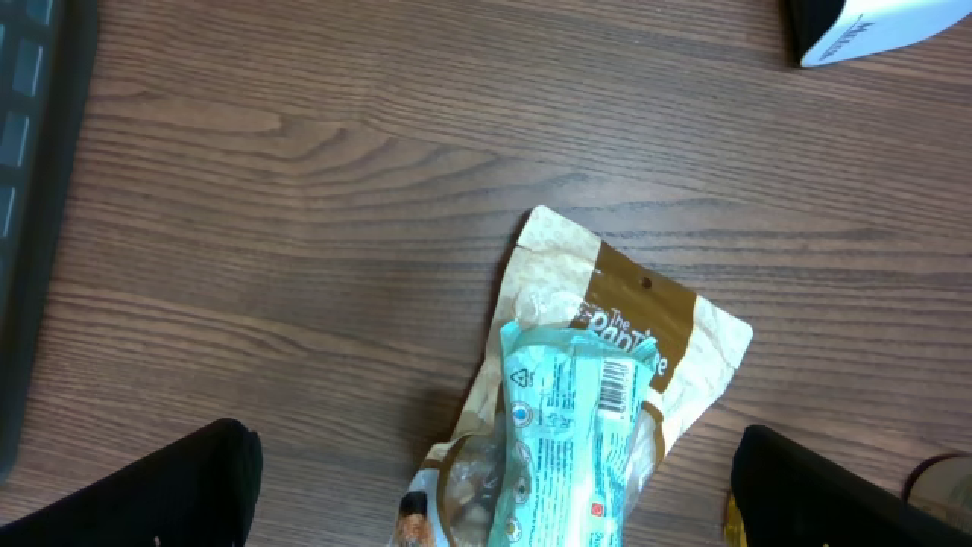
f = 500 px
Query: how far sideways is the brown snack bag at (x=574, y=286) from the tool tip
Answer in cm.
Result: Right by 4.6 centimetres.
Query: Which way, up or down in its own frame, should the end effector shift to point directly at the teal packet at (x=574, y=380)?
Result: Down.
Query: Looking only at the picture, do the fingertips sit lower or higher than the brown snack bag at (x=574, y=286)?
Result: Lower.
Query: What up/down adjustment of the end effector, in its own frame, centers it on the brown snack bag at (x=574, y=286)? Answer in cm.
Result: Down by 4.9 centimetres.
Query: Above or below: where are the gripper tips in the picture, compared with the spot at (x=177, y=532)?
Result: Above.
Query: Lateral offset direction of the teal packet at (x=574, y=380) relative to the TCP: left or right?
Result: Right.
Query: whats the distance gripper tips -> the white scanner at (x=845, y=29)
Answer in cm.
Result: 28.5 centimetres.
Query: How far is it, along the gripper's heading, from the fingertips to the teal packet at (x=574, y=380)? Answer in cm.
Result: 12.5 centimetres.
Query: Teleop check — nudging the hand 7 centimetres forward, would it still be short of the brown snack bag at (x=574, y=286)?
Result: Yes.
